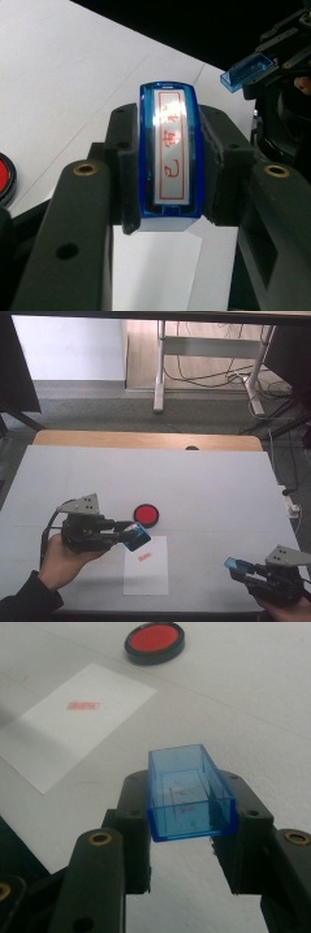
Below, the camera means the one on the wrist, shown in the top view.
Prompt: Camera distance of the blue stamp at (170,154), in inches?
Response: Roughly 4 in

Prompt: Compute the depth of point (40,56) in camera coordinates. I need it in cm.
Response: Roughly 38 cm

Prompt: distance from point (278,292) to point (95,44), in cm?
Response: Roughly 45 cm

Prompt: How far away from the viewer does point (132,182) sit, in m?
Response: Roughly 0.09 m

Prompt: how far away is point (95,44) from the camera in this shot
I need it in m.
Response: Roughly 0.44 m

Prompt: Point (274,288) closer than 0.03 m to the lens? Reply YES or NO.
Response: NO

